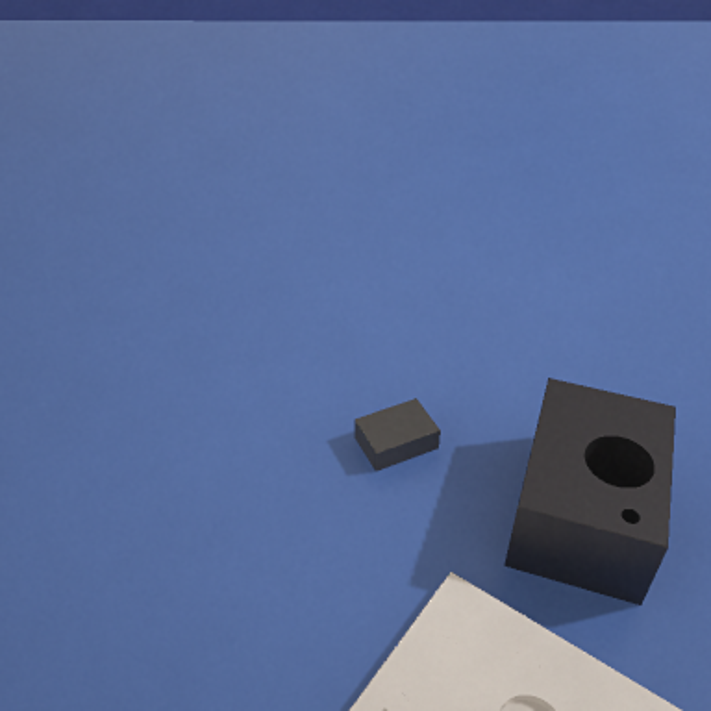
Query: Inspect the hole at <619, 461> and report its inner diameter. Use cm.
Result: 3.5
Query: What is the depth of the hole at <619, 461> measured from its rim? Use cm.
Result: 3.3
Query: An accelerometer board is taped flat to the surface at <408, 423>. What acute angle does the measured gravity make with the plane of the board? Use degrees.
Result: 90
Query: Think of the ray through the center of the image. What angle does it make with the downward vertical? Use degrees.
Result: 48
